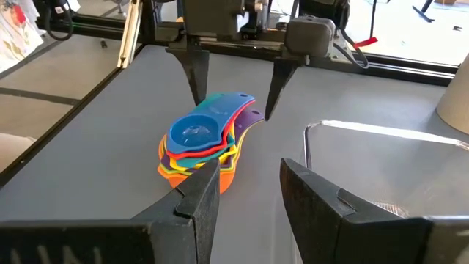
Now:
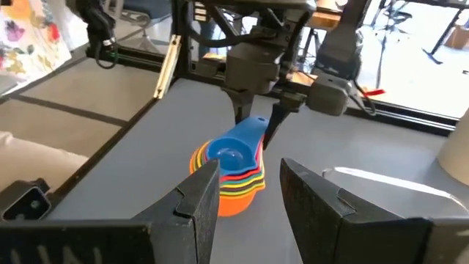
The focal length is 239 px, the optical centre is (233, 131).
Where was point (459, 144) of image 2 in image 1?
[463, 90]
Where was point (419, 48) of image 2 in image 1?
[410, 7]
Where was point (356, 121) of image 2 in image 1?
[347, 76]
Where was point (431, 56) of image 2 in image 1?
[423, 13]
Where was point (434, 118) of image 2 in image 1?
[431, 67]
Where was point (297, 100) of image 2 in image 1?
moved
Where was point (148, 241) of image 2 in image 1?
on the gripper
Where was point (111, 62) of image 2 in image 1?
[67, 33]
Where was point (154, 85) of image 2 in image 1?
[118, 53]
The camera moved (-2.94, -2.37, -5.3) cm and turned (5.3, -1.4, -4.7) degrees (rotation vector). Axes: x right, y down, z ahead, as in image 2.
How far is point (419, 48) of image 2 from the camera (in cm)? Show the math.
Same point in image 1: (410, 7)
Lens distortion: small
With the camera's turn undone = (410, 7) rotated by (-5.3, 1.4, 4.7) degrees = (420, 46)
Disparity in y = 46 - 48 = -2 px, too small to triangulate
Depth by eye: about 364.6 cm
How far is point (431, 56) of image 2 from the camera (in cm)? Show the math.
Same point in image 1: (423, 13)
Lens distortion: small
With the camera's turn undone = (423, 13) rotated by (-5.3, 1.4, 4.7) degrees = (433, 53)
Disparity in y = 53 - 56 = -3 px, too small to triangulate
Depth by eye: about 355.7 cm
